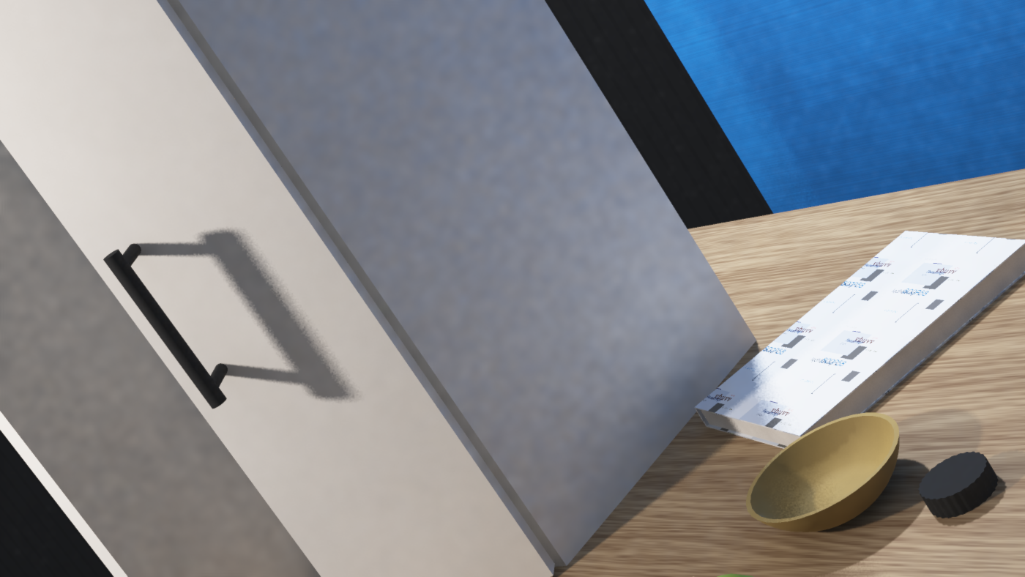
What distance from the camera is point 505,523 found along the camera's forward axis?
48.31 inches

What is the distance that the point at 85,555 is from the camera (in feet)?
15.508

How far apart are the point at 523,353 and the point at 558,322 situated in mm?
37

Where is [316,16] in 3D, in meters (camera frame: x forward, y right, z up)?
(1.186, -0.119, 0.165)

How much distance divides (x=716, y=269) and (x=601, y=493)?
0.333 meters

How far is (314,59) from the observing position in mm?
1180

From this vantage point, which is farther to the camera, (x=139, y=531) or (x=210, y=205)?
(x=139, y=531)

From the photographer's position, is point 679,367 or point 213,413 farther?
point 679,367

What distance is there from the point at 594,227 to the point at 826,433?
0.240 meters

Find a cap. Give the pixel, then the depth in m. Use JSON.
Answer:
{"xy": [958, 485], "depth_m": 1.030}

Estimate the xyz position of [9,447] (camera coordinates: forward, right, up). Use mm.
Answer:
(4630, -1192, -377)

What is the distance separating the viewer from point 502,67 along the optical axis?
1.273 metres

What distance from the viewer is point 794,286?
4.691 feet

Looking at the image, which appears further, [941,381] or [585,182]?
[585,182]

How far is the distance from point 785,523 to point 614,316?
266 millimetres

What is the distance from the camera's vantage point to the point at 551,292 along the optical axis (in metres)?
1.271

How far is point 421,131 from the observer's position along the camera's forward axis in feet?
4.013

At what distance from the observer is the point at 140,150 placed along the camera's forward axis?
45.41 inches
